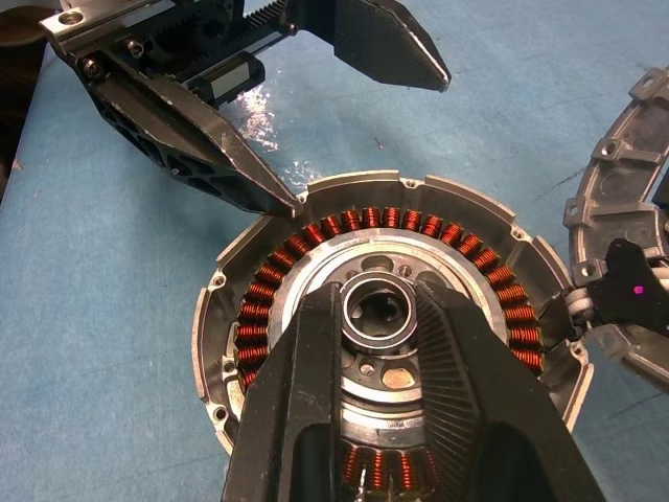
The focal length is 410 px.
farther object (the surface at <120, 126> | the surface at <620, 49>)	the surface at <620, 49>
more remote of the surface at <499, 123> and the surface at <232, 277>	the surface at <499, 123>
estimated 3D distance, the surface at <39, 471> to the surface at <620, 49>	360 mm
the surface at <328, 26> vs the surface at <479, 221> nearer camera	the surface at <479, 221>
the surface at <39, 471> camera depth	132 mm
